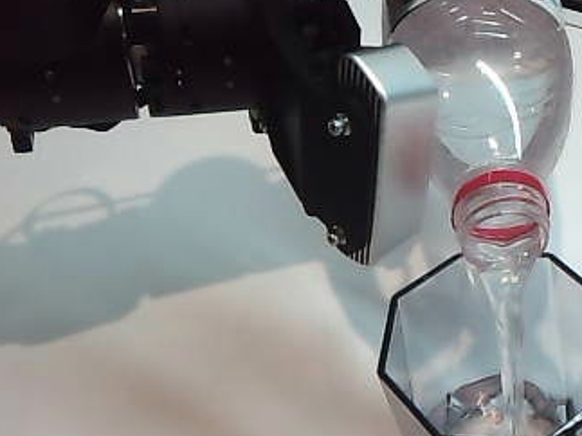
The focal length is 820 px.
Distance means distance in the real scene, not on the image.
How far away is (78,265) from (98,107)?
18.0cm

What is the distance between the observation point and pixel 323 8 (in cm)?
28.1

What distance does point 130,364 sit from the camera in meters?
0.418

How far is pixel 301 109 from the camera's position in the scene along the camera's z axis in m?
0.261

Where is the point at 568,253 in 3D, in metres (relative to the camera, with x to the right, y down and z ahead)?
(0.142, 0.018, 0.407)

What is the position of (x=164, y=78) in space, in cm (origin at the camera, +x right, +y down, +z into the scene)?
(-4.4, -5.0, 30.5)

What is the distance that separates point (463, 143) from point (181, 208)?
25.7cm

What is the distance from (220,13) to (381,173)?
0.088 m

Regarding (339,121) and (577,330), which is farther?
(577,330)

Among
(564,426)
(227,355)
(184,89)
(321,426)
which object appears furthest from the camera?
(227,355)

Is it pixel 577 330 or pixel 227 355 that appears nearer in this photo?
pixel 577 330

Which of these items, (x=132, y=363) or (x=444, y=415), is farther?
(x=132, y=363)

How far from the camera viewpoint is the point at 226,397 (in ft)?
1.285

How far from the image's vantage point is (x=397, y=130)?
0.786ft

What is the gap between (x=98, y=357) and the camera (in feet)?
1.394

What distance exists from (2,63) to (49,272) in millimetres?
197

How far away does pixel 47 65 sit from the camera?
30.0 cm

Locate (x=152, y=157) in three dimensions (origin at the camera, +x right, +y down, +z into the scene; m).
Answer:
(-0.084, -0.037, 0.527)

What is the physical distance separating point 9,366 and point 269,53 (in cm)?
24.0

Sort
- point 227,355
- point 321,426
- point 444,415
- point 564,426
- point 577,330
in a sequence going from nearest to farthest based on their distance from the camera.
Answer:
point 564,426
point 577,330
point 444,415
point 321,426
point 227,355

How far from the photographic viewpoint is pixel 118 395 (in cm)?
40.6

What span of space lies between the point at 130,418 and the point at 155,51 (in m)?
0.182

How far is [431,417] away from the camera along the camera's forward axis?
329 mm
